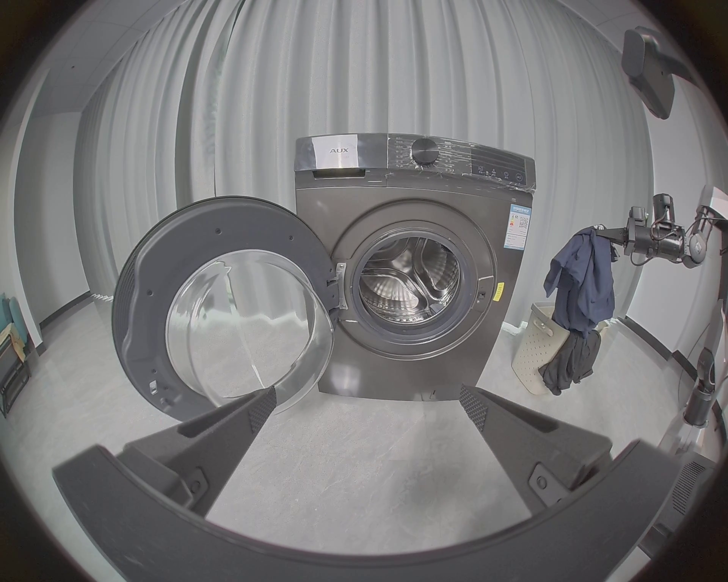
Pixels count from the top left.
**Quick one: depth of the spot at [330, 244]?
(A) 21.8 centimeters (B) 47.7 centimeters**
(B) 47.7 centimeters

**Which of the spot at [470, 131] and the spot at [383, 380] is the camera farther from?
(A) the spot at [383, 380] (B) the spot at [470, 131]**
(B) the spot at [470, 131]

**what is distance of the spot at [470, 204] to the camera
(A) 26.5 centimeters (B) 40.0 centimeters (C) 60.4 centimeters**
(B) 40.0 centimeters

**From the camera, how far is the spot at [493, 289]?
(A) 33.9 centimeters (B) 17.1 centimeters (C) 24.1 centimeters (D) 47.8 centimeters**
(D) 47.8 centimeters

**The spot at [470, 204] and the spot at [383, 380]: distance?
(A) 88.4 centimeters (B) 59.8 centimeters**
(B) 59.8 centimeters

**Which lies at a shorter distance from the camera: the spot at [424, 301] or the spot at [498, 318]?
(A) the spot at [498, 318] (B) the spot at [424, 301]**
(A) the spot at [498, 318]

